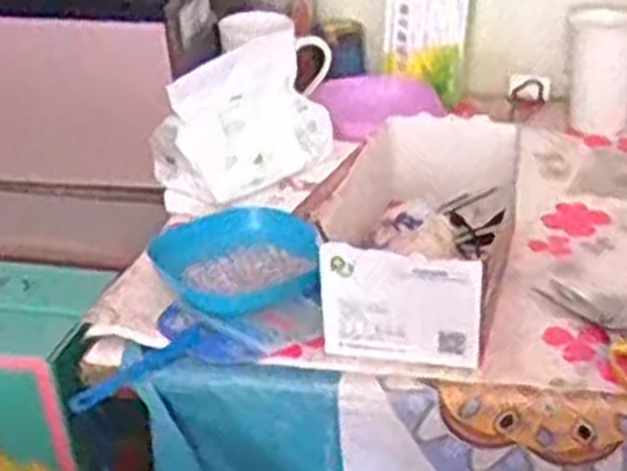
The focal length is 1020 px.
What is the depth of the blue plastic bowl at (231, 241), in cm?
86.5
